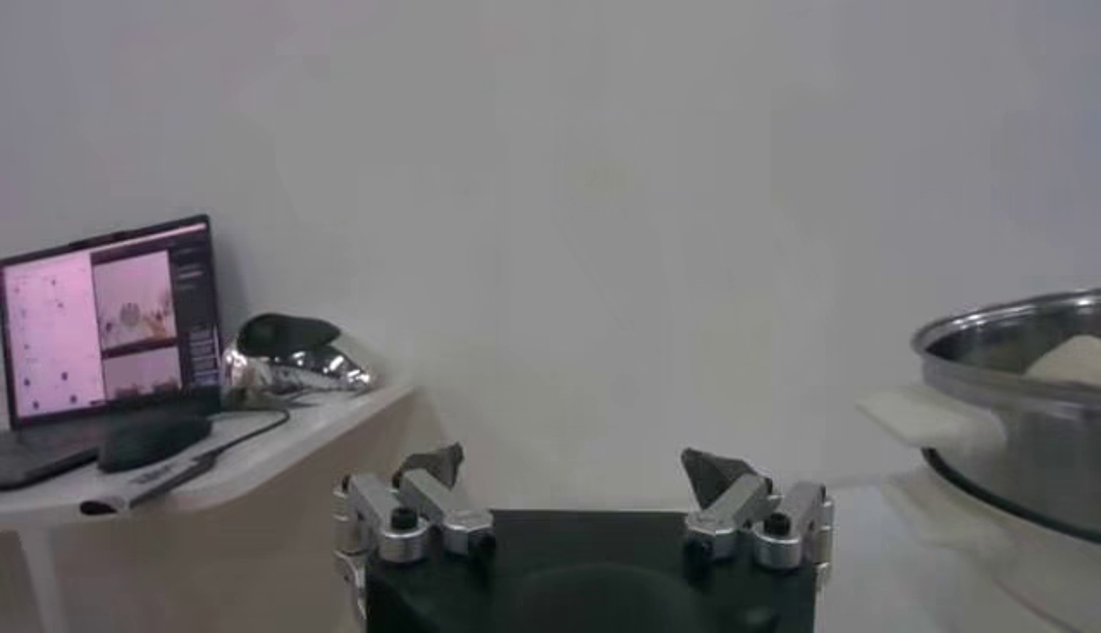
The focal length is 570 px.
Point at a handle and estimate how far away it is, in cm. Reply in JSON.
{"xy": [926, 418], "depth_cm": 31.1}
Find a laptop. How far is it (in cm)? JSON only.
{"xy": [109, 300], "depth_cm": 79.1}
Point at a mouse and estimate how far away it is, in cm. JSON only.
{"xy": [140, 444], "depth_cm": 49.9}
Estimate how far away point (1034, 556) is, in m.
0.281
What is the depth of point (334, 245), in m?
0.752
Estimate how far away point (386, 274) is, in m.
0.742
